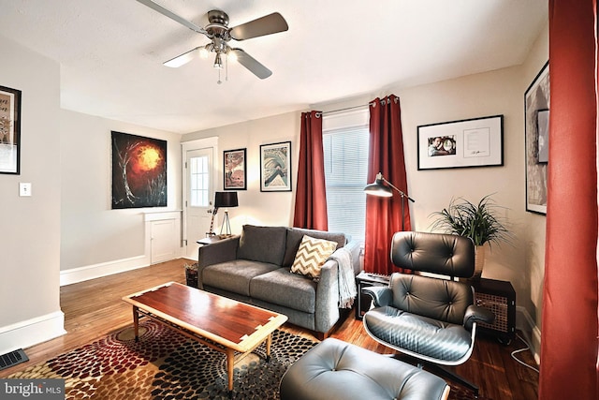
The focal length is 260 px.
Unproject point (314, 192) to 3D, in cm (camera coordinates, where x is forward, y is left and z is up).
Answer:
(333, -20, 10)

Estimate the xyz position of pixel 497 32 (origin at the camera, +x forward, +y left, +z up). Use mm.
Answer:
(1846, -1420, 1202)

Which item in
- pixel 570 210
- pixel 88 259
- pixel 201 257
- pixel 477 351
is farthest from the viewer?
pixel 88 259

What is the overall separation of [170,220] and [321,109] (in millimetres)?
3435

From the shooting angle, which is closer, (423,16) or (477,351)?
(423,16)

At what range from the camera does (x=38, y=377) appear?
5.74ft

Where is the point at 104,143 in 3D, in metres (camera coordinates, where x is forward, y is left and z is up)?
(3.92, 2.97, 0.85)

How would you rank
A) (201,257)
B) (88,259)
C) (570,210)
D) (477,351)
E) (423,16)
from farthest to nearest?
(88,259), (201,257), (477,351), (423,16), (570,210)

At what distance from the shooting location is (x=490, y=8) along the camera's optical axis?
161cm

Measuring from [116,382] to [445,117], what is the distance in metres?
3.51

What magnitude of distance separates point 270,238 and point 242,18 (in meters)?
2.23

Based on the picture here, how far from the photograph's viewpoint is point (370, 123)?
2975mm

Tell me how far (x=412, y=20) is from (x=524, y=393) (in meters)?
2.50

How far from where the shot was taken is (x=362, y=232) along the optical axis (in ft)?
10.5

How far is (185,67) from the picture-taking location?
2375 mm

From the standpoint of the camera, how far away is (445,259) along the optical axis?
6.37 feet

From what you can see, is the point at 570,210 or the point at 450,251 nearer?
the point at 570,210

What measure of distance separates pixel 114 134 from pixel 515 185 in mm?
5187

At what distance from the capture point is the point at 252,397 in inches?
62.5

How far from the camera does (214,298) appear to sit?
218 centimetres

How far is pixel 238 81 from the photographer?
265 cm

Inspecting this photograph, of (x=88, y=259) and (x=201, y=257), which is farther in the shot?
(x=88, y=259)

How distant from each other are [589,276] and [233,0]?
7.17 ft
